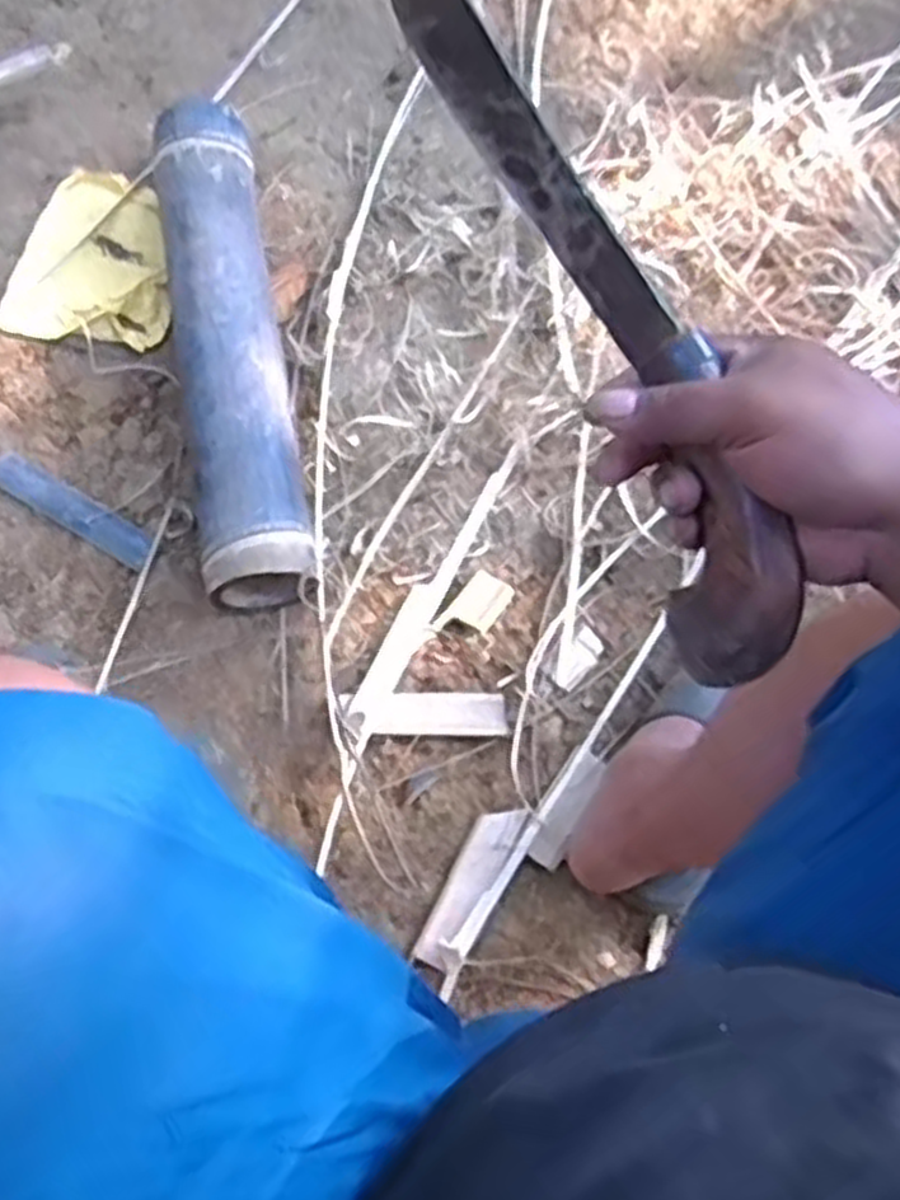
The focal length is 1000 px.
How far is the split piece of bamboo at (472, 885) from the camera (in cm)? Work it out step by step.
Edge pixels: (508, 810), (423, 964)
Real size ≈ 13.5 cm
Size in the image = √((508 − 423)² + (964 − 810)²) = 176 px
Distance = focal length × real size ÷ size in the image = 1000 × 13.5 ÷ 176 = 76.7 cm
